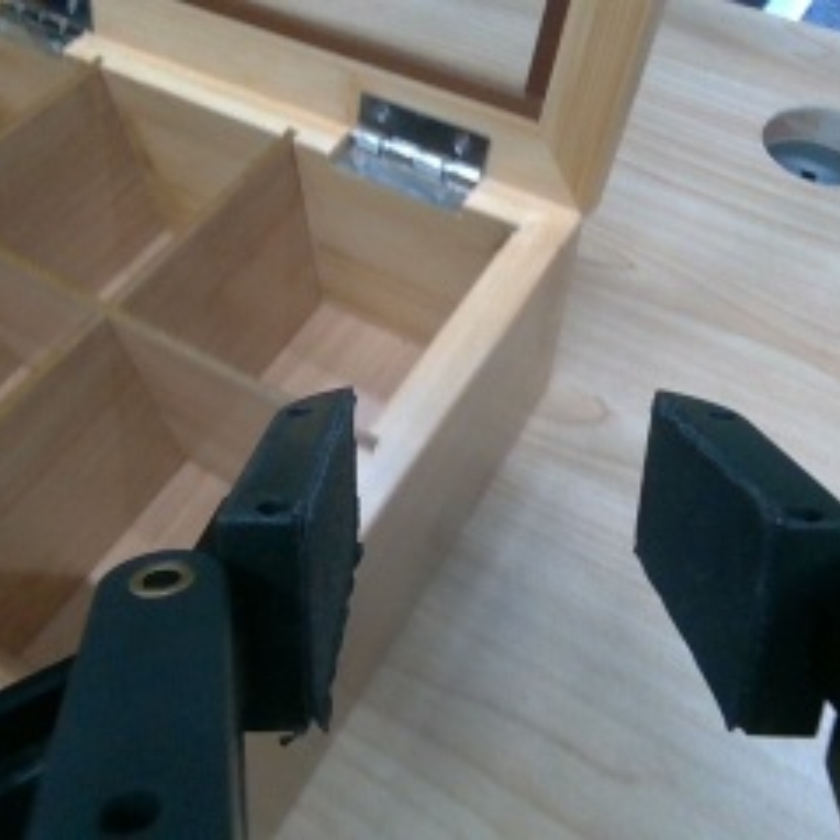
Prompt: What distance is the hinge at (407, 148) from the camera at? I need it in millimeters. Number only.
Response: 196

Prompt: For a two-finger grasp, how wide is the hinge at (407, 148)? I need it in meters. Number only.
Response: 0.021

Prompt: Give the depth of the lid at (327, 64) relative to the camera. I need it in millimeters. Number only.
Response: 199

